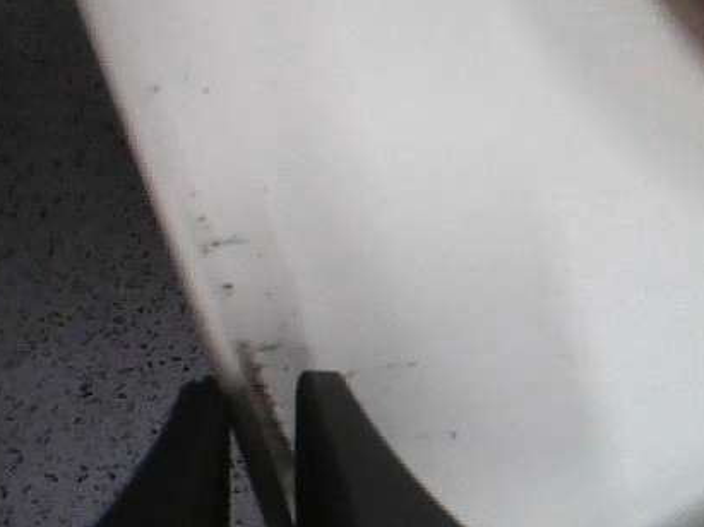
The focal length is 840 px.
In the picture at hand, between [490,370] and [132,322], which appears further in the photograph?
[132,322]

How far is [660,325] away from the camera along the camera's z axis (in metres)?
0.157

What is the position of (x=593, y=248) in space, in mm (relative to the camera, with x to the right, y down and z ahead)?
(42, -3, 152)

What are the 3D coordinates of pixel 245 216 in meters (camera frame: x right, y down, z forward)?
(-0.017, -0.007, 0.130)

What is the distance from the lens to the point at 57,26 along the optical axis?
0.266m

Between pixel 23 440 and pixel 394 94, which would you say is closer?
pixel 394 94

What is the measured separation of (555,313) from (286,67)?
0.062 m

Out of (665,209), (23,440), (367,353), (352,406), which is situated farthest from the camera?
(23,440)

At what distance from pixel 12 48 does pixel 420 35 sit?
0.172 m

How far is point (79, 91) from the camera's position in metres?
0.264

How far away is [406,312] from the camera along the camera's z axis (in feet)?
0.457

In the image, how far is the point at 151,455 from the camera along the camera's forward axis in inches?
3.57

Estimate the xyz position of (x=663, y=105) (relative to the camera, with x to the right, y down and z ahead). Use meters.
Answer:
(0.056, -0.029, 0.158)

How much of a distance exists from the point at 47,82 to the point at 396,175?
0.167 meters

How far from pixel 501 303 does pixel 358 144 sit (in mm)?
36

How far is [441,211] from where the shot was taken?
14.2 cm

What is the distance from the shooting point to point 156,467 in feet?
0.288

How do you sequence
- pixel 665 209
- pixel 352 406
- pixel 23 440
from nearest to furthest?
pixel 352 406 → pixel 665 209 → pixel 23 440

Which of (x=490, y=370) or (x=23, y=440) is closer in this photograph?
(x=490, y=370)

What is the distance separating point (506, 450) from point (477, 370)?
14 millimetres

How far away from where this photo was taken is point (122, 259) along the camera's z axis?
10.11 inches

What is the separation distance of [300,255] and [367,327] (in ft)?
0.053

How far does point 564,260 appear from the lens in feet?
0.493
